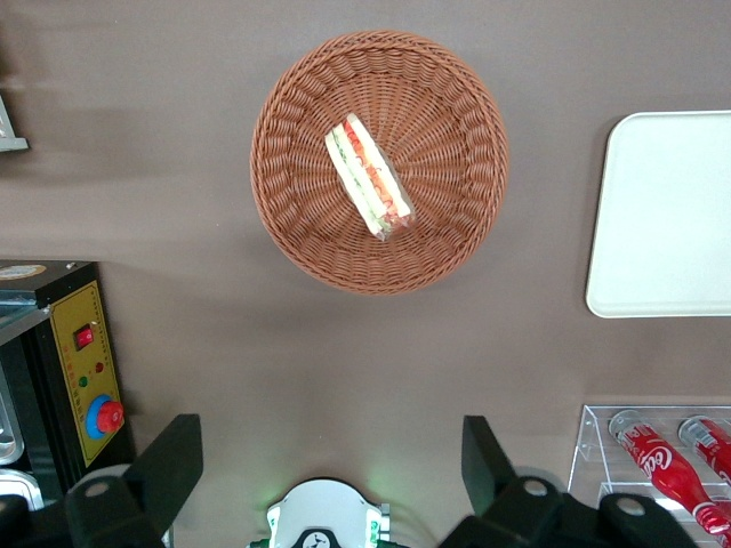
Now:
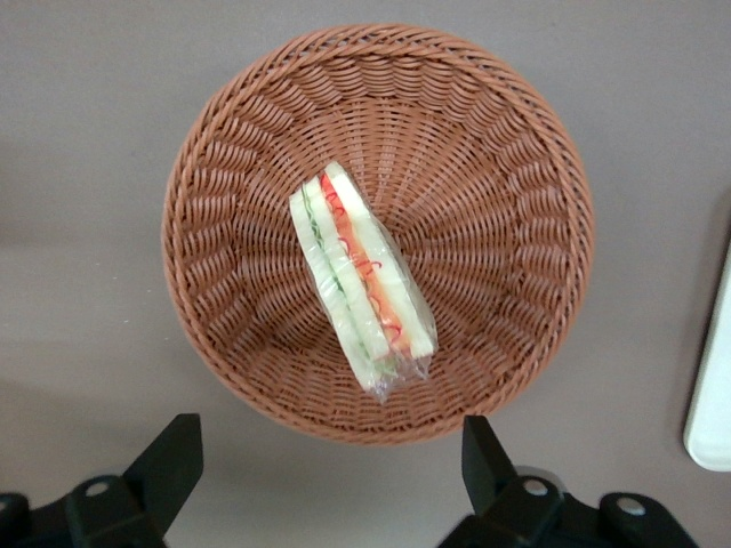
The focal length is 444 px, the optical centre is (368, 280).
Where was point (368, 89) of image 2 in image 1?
[371, 68]
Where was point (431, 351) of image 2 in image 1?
[409, 214]
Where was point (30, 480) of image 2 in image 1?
[152, 339]
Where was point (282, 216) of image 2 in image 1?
[320, 149]
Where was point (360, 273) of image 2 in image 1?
[369, 175]
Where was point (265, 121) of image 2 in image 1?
[310, 89]
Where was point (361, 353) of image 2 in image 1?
[371, 215]
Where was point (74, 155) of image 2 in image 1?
[188, 115]
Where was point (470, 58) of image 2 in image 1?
[429, 49]
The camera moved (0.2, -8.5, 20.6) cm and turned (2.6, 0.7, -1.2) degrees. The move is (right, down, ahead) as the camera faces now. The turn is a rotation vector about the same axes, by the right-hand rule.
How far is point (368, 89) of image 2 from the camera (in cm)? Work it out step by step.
Same point in image 1: (371, 68)
Lens distortion: small
With the camera's turn undone = (371, 68) rotated by (-2.6, -0.7, 1.2) degrees = (370, 92)
Disparity in y = 92 - 89 = 3 px, too small to triangulate
Estimated depth: about 30.4 cm
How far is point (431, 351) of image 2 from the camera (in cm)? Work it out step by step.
Same point in image 1: (409, 214)
Lens distortion: small
With the camera's turn undone = (409, 214) rotated by (-2.6, -0.7, 1.2) degrees = (404, 235)
Disparity in y = 235 - 351 = -116 px
Pixels from centre = 235 - 280 = -45 px
Depth = (focal length * move down - pixels from centre * move ahead) / disparity = (444 * (-8.5) - (-45) * 20.6) / (-116) = (-3774 - (-927)) / (-116) = -2847 / (-116) = 24.5 cm
